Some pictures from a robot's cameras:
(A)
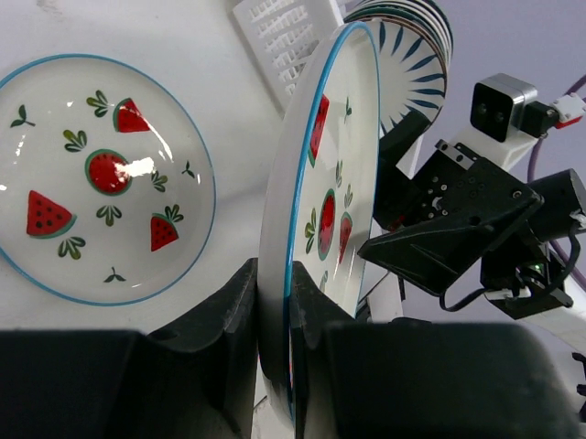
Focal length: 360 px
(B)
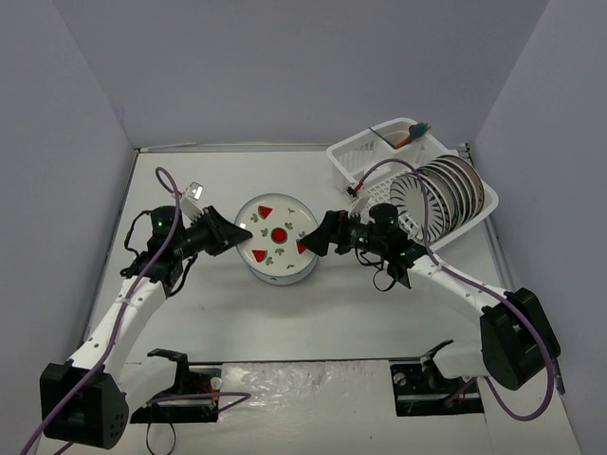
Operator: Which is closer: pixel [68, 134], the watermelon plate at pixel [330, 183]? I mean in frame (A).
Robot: watermelon plate at pixel [330, 183]
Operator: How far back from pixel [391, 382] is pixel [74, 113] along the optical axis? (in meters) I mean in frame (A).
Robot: 0.251
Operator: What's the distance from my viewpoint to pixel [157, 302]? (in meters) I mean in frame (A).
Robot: 0.334
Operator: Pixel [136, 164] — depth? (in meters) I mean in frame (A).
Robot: 0.322
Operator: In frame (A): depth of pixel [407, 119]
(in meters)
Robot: 0.321
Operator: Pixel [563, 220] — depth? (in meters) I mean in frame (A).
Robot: 0.290
